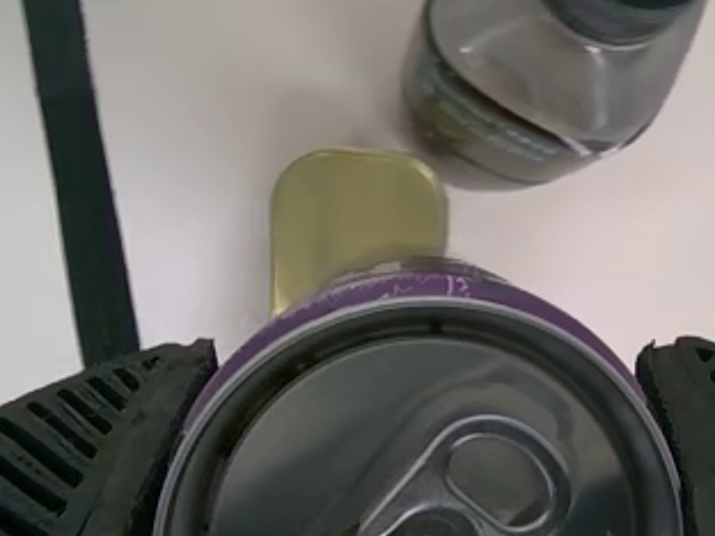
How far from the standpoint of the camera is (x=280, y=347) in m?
0.095

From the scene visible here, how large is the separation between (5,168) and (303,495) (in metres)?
0.265

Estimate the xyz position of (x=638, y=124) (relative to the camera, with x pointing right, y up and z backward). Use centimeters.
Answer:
(7.1, 3.6, -22.2)

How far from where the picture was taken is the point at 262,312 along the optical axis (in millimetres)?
330

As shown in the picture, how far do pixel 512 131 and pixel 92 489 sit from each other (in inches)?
6.47

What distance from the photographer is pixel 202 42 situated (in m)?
0.336

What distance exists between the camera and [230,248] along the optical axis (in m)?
0.331

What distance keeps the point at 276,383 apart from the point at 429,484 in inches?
0.76

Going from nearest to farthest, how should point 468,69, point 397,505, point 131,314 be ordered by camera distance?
point 397,505 < point 468,69 < point 131,314

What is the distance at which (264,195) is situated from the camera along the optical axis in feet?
1.094

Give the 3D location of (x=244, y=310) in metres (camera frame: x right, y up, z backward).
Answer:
(-0.039, -0.015, -0.330)

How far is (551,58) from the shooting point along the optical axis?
207 millimetres

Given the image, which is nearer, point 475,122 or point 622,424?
point 622,424

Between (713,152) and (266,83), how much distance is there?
0.176m

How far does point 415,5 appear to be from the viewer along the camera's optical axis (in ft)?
1.126

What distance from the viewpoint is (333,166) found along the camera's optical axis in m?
0.288

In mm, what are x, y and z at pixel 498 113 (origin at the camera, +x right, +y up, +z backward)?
(36, 39, -228)

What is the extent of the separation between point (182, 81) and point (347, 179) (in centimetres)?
8.4

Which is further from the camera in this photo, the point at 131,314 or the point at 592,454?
the point at 131,314

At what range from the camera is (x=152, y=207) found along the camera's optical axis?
331mm

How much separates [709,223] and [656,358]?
259mm

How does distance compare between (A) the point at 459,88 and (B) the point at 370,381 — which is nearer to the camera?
(B) the point at 370,381

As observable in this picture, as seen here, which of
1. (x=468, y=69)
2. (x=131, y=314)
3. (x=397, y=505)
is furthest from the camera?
(x=131, y=314)
